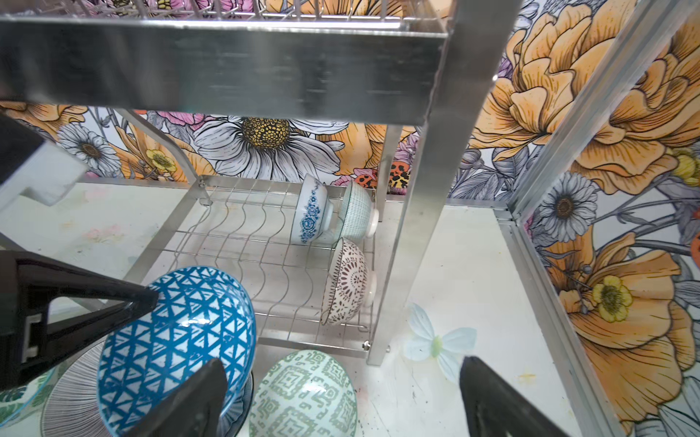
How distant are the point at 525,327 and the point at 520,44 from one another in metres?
0.405

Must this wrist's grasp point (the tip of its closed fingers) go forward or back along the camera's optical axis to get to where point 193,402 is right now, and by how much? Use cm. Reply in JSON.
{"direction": "back", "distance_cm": 2.2}

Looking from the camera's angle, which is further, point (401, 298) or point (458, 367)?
point (458, 367)

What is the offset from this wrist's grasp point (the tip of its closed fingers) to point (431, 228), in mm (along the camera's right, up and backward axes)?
(55, 52, -56)

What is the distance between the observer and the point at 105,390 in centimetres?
18.0

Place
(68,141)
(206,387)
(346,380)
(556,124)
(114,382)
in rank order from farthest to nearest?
1. (68,141)
2. (556,124)
3. (346,380)
4. (114,382)
5. (206,387)

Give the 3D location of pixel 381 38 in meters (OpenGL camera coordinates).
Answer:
(0.014, 0.064, -0.087)

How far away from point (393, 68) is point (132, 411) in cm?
26.8

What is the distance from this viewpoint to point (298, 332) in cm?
37.8

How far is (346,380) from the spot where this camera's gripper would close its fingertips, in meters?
0.228

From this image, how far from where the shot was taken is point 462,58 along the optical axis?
89mm

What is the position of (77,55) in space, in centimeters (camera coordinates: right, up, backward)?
(-11.0, 6.9, -10.2)

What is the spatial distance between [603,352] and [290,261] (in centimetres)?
52.0

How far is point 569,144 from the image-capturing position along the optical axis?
1.443 feet

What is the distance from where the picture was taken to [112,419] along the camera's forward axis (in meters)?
0.172

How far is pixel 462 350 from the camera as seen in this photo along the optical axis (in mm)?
362

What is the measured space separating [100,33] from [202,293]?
0.181 m

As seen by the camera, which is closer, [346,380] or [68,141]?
[346,380]

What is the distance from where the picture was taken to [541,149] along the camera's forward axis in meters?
0.485

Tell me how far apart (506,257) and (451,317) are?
17.4 centimetres

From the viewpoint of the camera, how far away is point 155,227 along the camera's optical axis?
20.12 inches

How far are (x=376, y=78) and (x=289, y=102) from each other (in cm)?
3.8

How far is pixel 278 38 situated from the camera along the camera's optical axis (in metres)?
0.090

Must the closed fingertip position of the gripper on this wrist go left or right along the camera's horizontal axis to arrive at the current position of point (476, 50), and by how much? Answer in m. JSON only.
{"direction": "right", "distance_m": 0.048}

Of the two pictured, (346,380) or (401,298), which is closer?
(401,298)

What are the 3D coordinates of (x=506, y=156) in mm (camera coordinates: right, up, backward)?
(336, 143, -501)

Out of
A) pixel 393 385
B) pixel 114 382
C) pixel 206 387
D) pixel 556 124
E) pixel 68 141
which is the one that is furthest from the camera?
pixel 68 141
